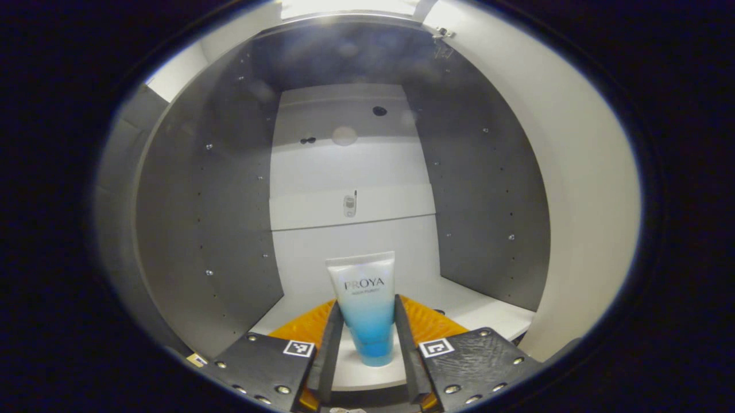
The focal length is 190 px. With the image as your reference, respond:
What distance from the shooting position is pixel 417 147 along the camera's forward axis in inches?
16.58

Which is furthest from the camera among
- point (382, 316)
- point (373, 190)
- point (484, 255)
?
point (373, 190)

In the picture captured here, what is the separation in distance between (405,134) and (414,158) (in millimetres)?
81

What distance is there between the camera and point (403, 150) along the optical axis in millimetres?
417

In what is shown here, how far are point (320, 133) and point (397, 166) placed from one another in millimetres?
207

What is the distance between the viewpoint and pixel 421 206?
1.289 feet

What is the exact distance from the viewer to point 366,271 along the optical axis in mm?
120

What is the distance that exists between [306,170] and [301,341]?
1.234ft

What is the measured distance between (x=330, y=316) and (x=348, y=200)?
0.296 m

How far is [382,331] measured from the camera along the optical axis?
115 mm

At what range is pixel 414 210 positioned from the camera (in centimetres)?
39.1

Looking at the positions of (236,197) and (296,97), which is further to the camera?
(296,97)

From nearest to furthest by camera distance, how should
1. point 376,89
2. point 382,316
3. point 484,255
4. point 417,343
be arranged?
point 417,343
point 382,316
point 484,255
point 376,89

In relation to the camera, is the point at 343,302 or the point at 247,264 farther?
the point at 247,264

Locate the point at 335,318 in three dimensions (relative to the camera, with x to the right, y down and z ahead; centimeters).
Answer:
(-2.1, 8.8, 10.6)

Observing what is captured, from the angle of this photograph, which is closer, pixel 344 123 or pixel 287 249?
pixel 287 249

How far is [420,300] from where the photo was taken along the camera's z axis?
28.0 centimetres

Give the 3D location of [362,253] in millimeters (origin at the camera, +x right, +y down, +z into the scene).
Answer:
(-7, 105, 365)

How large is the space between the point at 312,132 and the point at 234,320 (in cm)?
46.3

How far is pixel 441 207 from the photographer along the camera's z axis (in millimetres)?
360

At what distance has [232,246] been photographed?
0.206m

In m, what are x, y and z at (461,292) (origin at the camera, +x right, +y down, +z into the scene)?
(0.173, 0.173, 0.265)

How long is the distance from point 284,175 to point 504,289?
0.481 meters
